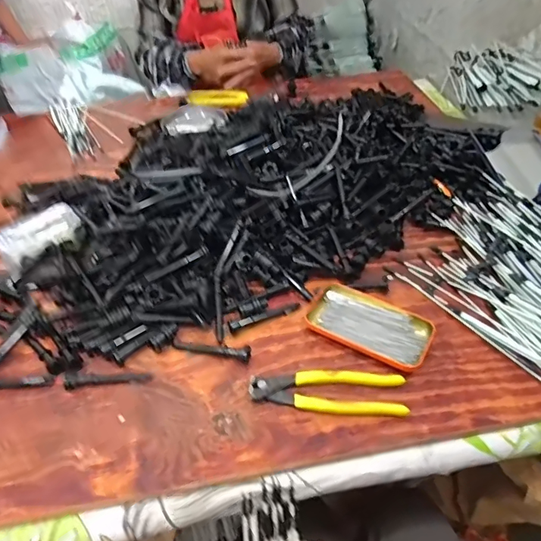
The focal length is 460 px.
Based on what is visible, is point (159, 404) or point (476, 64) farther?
point (476, 64)

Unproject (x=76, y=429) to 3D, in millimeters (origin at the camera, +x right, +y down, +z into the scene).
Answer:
(-208, 171, 499)

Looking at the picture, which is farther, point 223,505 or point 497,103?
point 497,103

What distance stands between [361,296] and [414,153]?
0.345 meters

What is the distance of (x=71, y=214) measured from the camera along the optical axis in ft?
2.294

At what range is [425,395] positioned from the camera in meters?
0.507

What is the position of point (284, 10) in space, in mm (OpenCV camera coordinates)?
(42, -774, 1379)

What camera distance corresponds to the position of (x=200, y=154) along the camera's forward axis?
31.95 inches

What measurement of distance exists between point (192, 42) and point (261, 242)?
0.860 meters

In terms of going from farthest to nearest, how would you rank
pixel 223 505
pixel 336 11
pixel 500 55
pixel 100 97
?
pixel 336 11 > pixel 100 97 > pixel 500 55 > pixel 223 505

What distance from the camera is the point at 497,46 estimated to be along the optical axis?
115.2 centimetres

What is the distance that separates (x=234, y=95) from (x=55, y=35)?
0.864 metres

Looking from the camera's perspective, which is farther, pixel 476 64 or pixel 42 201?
pixel 476 64

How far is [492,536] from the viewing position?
83.3 cm

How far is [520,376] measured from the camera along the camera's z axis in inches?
20.44

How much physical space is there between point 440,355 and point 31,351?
493 mm

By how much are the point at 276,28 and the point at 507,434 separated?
1.248 m

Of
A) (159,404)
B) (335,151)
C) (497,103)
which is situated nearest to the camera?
(159,404)

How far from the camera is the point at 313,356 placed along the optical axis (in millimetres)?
550

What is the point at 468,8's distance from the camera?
4.302 ft

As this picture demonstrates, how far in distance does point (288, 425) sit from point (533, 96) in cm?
90.6

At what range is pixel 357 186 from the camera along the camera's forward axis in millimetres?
710

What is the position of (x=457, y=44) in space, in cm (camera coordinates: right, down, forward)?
(55.4, -67.1, 137.1)
